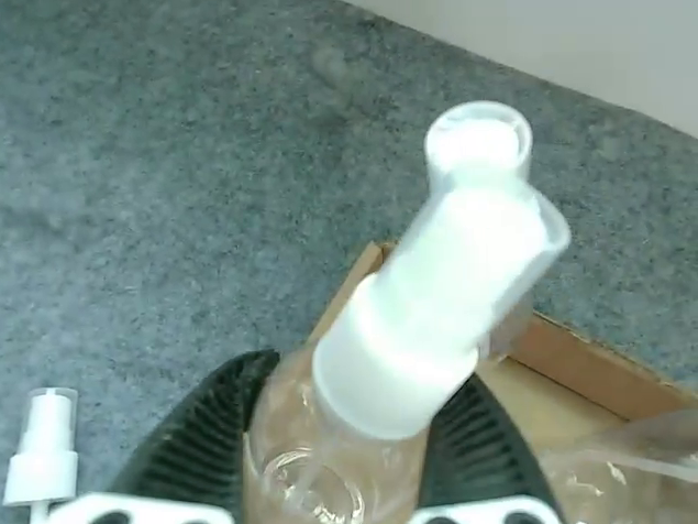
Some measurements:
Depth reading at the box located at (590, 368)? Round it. 0.18 metres
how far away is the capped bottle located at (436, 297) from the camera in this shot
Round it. 0.08 metres
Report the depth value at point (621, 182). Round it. 0.24 metres
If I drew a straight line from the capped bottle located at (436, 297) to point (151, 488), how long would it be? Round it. 0.05 metres
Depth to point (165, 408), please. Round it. 0.20 metres
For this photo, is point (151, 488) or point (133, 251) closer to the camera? point (151, 488)
